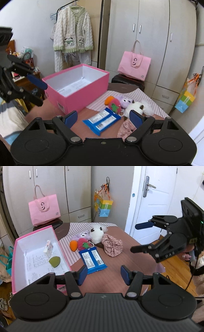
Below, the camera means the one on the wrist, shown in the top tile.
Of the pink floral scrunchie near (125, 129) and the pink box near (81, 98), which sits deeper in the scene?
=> the pink box
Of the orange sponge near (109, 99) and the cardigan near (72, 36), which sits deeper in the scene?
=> the cardigan
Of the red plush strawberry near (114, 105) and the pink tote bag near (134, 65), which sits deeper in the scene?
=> the pink tote bag
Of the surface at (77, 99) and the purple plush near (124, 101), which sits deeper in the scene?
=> the purple plush near (124, 101)
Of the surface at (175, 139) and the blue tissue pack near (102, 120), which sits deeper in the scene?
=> the blue tissue pack near (102, 120)
